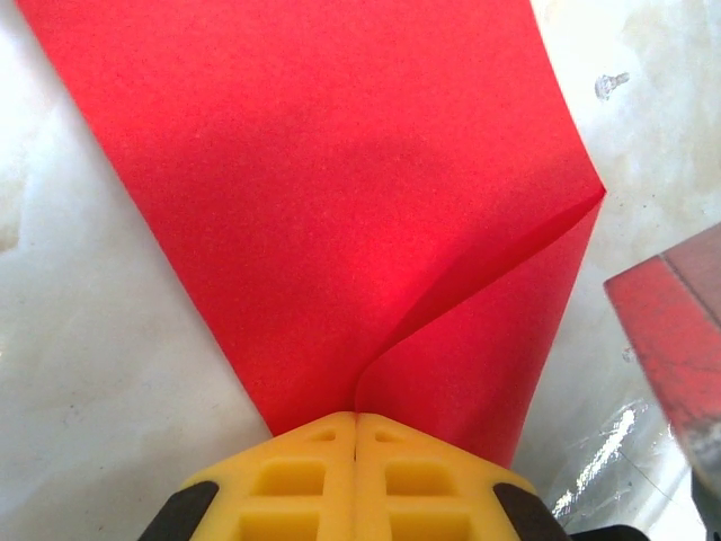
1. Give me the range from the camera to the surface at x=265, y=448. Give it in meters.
Looks like 0.074 m.
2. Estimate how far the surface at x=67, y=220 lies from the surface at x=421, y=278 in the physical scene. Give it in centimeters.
roughly 6.6 cm
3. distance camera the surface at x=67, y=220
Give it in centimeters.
It's roughly 6.9 cm from the lens.
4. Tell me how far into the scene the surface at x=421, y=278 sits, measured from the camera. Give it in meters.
It's roughly 0.096 m from the lens.
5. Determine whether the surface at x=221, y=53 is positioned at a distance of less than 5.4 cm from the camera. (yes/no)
No.
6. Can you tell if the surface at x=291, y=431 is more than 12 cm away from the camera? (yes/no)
No.
